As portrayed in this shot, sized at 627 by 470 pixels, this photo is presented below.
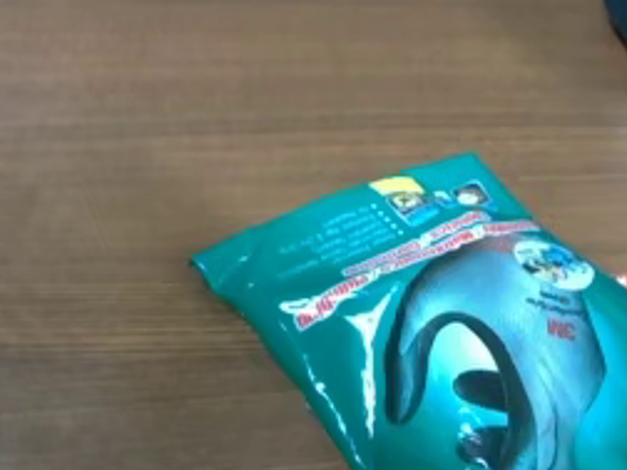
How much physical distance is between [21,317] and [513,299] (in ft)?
0.59

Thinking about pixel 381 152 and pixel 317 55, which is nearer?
pixel 381 152

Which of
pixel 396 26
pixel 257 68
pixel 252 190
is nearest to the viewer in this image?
pixel 252 190

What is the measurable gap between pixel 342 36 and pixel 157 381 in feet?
0.89

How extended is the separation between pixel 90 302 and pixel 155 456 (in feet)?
0.25

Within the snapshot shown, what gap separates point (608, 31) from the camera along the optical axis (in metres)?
0.51

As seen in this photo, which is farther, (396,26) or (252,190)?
(396,26)

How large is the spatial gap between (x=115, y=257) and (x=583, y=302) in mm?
184

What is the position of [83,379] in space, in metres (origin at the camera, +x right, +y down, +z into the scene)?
(-0.079, 0.050, 0.287)

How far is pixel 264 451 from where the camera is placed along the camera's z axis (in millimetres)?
265

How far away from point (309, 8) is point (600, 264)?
26.2 cm

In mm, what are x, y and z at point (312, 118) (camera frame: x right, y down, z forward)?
(1, -59, 418)

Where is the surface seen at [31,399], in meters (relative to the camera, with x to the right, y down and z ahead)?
(-0.094, 0.056, 0.280)

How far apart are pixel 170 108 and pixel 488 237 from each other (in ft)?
0.62

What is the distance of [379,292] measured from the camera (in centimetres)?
28.6

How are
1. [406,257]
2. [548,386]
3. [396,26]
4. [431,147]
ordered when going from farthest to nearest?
[396,26]
[431,147]
[406,257]
[548,386]

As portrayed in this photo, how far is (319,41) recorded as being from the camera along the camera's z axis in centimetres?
48.1

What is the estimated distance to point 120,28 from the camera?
48.3 cm

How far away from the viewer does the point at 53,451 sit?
10.40 inches

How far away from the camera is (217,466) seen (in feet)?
0.85

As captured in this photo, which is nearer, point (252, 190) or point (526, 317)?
point (526, 317)

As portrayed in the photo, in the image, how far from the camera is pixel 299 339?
281mm

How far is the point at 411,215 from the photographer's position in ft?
1.06
